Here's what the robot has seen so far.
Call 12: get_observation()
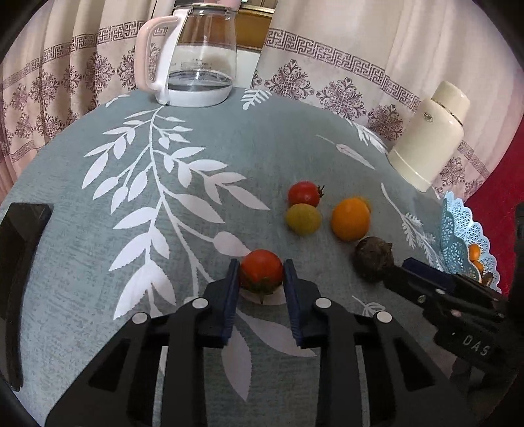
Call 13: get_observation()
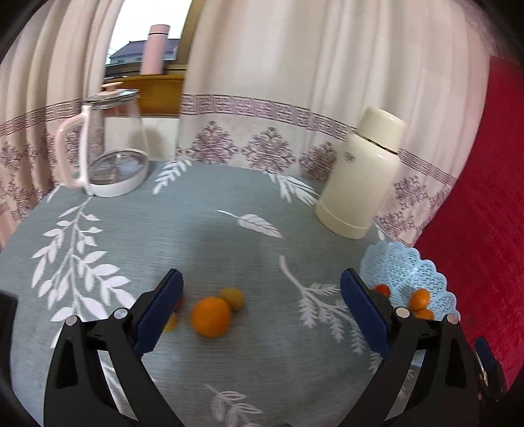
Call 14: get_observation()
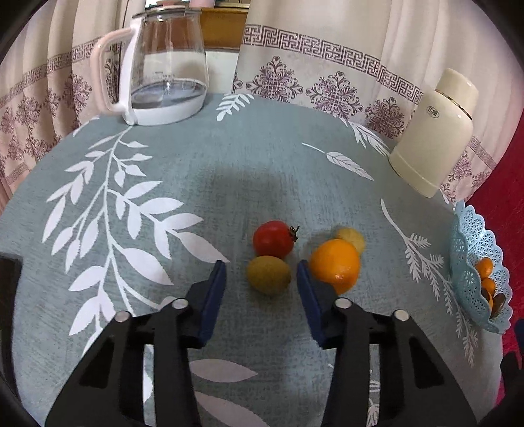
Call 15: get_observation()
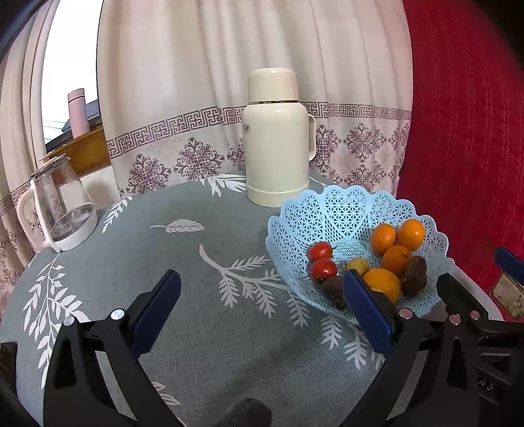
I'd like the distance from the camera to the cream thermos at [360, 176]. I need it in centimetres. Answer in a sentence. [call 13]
I'd estimate 31.1 centimeters.
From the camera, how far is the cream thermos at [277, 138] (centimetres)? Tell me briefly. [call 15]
Approximately 31.0 centimeters.
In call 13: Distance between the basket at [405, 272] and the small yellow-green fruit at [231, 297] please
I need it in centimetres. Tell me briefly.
Best guess: 29.3 centimeters.
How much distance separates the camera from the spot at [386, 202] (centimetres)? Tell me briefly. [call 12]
Looks like 23.7 centimeters.
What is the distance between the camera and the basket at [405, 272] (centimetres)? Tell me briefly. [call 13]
About 27.3 centimeters from the camera.
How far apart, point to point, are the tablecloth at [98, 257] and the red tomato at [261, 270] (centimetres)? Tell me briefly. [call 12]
About 11.2 centimeters apart.
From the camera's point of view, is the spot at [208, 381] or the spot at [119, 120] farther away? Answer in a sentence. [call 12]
The more distant is the spot at [119, 120].
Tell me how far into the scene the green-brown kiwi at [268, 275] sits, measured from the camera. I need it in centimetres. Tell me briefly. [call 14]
Looks like 11.8 centimeters.
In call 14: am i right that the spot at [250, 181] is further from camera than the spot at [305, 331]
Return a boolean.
True
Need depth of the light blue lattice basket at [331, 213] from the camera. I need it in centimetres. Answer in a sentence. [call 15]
The depth is 27.4 centimeters.
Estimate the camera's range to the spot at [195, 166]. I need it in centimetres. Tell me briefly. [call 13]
Roughly 44.3 centimeters from the viewpoint.
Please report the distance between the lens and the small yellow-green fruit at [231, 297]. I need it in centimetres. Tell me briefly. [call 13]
19.7 centimeters or so.
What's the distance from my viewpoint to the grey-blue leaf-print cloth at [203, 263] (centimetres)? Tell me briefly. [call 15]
24.5 centimeters, roughly.
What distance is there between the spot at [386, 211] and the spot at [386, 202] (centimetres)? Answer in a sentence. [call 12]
It comes to 2.1 centimeters.
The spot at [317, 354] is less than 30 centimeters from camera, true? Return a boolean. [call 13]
True
